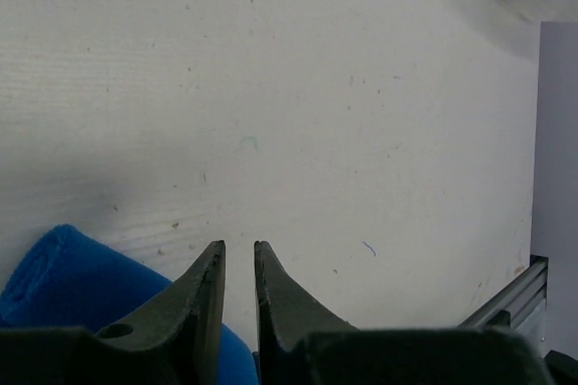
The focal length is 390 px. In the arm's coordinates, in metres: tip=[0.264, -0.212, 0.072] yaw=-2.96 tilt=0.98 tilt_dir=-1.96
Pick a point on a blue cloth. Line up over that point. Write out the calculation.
Blue cloth: pixel (70, 280)
Spot straight below the gripper: (162, 221)
Offset right in the image ≈ -0.049 m
Offset up in the image ≈ -0.013 m
Image right, in the arm's axes = (cos(yaw), sin(yaw)) = (cos(-2.96), sin(-2.96)) = (-0.984, -0.181)
Image up, in the arm's axes = (-sin(yaw), cos(yaw)) = (0.181, -0.984)
Move = offset right × image right + offset up × image up = -0.049 × (-0.984, -0.181) + (-0.013) × (0.181, -0.984) = (0.046, 0.022) m
New position = tip + move = (0.264, -0.212) + (0.046, 0.022) = (0.310, -0.190) m
Distance to move = √(0.046² + 0.022²) = 0.051 m
Lined up before moving (within 0.02 m)? 0.051 ≥ 0.02, so no
